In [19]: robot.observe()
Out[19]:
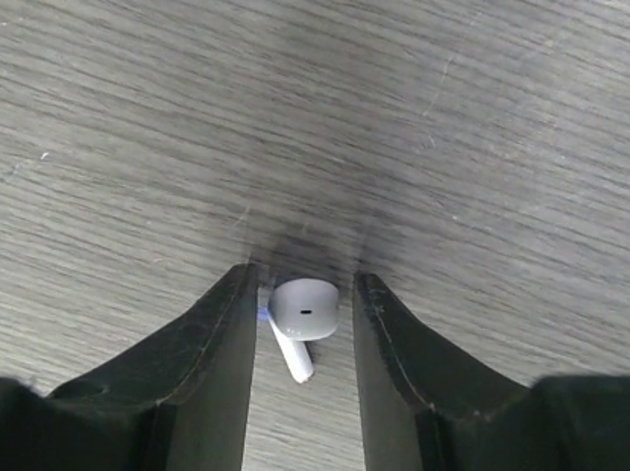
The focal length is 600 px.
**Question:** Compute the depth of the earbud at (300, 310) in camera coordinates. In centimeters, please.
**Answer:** 14.7 centimetres

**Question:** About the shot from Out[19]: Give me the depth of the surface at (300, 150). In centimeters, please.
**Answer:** 13.8 centimetres

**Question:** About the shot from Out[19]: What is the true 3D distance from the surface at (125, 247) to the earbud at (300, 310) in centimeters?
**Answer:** 4.8 centimetres

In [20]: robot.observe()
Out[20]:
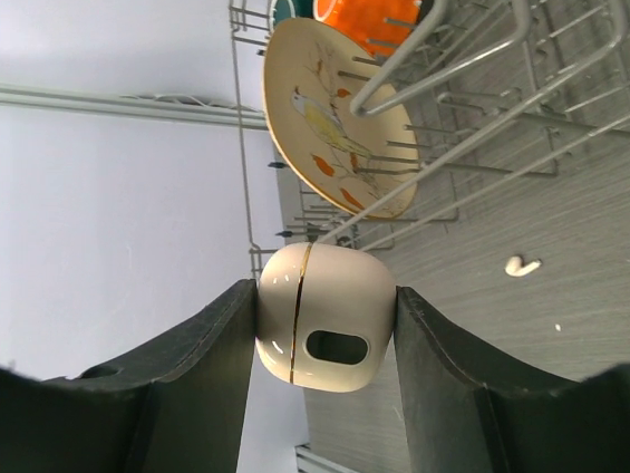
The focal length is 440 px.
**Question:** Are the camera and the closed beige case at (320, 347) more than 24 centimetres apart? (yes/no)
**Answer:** no

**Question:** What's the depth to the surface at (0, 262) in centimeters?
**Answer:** 76.0 centimetres

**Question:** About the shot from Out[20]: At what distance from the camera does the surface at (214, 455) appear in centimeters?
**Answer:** 9.0 centimetres

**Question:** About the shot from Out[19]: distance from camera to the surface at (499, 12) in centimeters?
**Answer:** 12.3 centimetres

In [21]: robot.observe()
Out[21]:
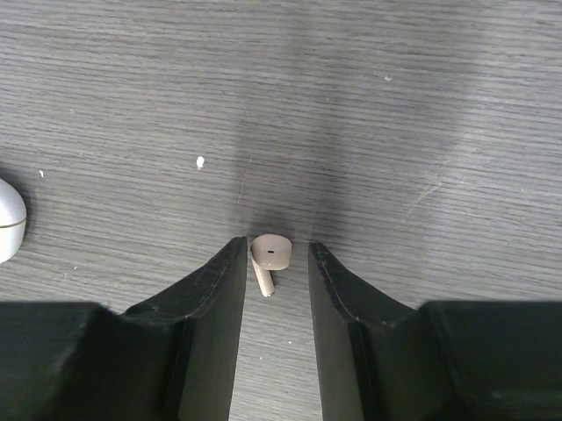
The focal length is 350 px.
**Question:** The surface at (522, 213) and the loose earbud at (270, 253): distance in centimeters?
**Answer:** 10.1 centimetres

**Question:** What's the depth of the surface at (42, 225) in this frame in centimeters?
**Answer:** 17.0 centimetres

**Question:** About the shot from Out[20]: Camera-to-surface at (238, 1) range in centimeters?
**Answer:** 69.6 centimetres

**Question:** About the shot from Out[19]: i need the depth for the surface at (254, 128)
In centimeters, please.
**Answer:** 13.7 centimetres

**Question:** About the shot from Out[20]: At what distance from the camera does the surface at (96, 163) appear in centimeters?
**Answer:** 86.5 centimetres

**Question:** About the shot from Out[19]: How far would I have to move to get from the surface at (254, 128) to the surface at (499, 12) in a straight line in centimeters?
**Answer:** 5.9 centimetres

